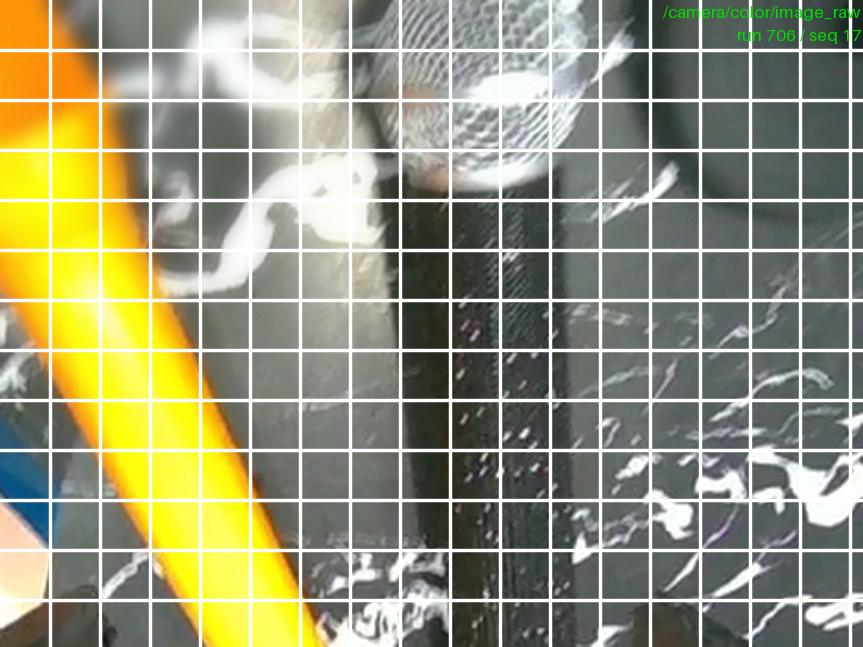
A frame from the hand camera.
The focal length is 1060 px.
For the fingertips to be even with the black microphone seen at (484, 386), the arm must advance 12 centimetres.
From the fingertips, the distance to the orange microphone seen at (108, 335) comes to 13 centimetres.
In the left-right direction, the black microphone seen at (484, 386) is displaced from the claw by 3 centimetres right.
